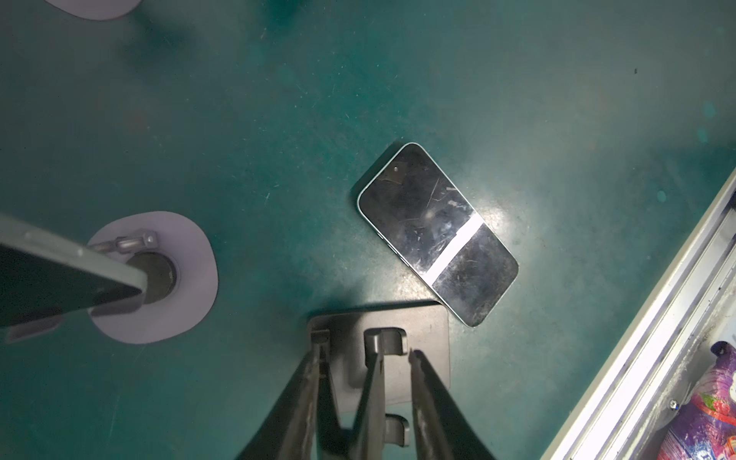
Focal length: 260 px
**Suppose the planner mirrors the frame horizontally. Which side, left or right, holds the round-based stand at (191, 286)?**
Right.

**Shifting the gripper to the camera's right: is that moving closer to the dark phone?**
Yes.

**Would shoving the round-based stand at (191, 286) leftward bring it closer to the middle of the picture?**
No.

